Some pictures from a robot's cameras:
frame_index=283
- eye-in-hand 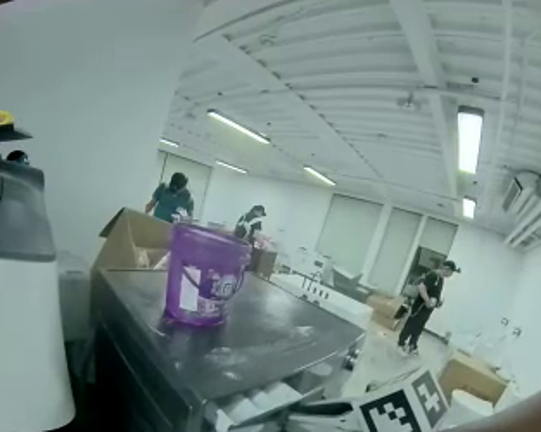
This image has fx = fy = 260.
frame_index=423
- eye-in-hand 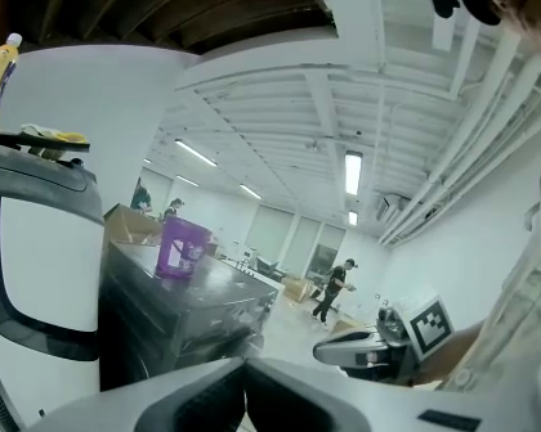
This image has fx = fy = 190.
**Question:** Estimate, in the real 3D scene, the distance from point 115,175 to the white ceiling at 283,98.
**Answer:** 2.03 m

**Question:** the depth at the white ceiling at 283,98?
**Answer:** 2.32 m

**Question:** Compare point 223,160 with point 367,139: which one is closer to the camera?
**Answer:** point 367,139

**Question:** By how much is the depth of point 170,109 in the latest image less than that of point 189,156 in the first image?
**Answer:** 2.45 m

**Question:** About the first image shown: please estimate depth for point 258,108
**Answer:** 4.15 m

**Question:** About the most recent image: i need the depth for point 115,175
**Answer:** 1.33 m

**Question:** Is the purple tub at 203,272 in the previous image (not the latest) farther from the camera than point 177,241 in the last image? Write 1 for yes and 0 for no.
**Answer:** 0

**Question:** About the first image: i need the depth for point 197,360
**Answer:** 0.35 m

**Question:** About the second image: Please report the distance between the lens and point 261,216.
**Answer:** 5.21 m

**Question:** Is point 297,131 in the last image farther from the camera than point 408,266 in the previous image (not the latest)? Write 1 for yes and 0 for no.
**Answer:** 0

